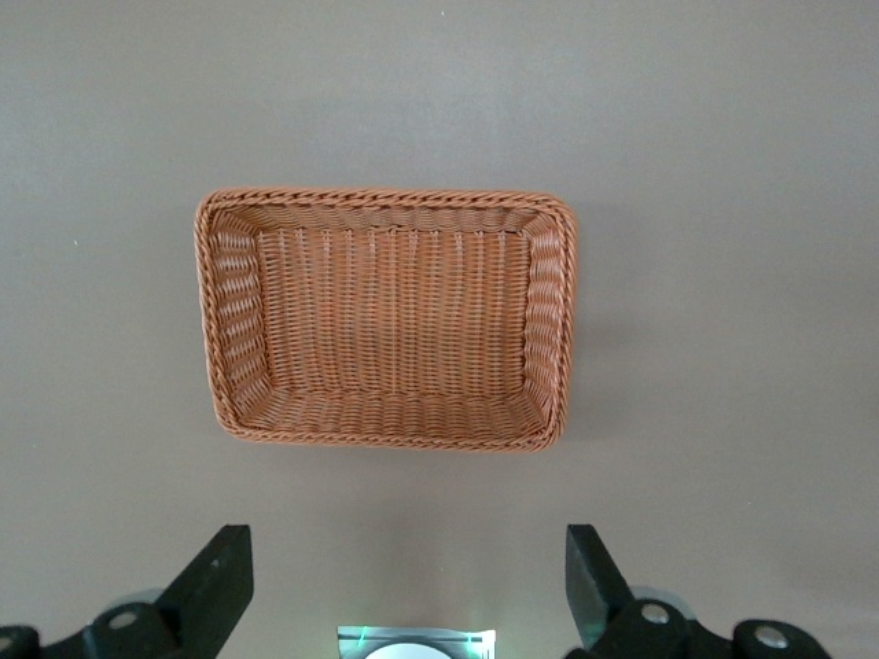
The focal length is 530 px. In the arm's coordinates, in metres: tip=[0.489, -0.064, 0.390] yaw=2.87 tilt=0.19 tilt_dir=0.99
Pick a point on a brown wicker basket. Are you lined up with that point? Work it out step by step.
Brown wicker basket: at (386, 197)
Where the gripper would land: (456, 291)
Error right in the image ≈ -0.058 m
Error up in the image ≈ 0.096 m
Image right, in the arm's axes = (cos(yaw), sin(yaw)) = (cos(2.87), sin(2.87)) = (-0.963, 0.268)
Image up, in the arm's axes = (-sin(yaw), cos(yaw)) = (-0.268, -0.963)
Move = error right · image right + error up · image up = -0.058 · (-0.963, 0.268) + 0.096 · (-0.268, -0.963) = (0.030, -0.108) m
Target = tip + move = (0.489, -0.064) + (0.030, -0.108) = (0.519, -0.172) m
Distance to move = √(0.030² + (-0.108)²) = 0.112 m
Lined up (within 0.02 m)? 0.112 ≥ 0.02, so no
